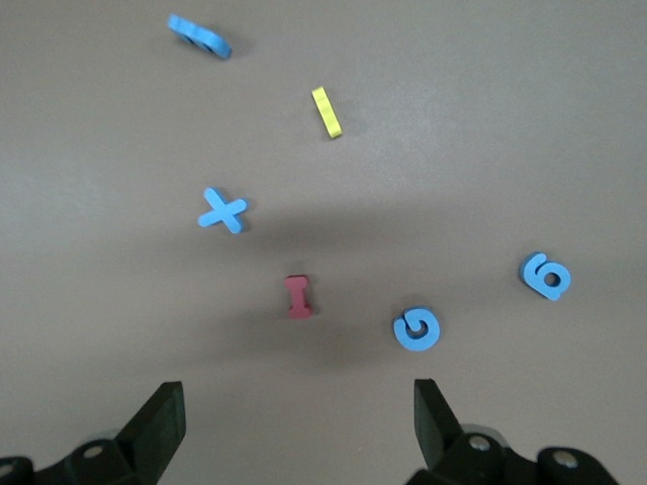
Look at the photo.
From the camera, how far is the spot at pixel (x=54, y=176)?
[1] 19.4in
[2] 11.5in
2
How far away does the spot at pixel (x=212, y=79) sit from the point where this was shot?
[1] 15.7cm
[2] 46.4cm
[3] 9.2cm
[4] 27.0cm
4
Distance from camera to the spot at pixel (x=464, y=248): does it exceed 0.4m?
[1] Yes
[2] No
2
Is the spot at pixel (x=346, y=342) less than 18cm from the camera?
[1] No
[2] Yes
1
